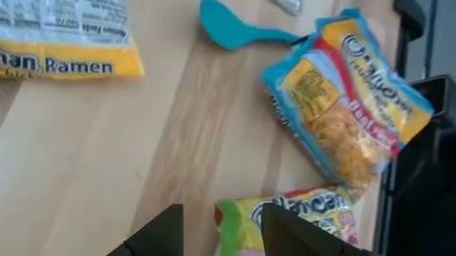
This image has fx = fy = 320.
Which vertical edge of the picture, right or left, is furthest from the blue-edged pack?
left

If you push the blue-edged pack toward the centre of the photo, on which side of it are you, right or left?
right

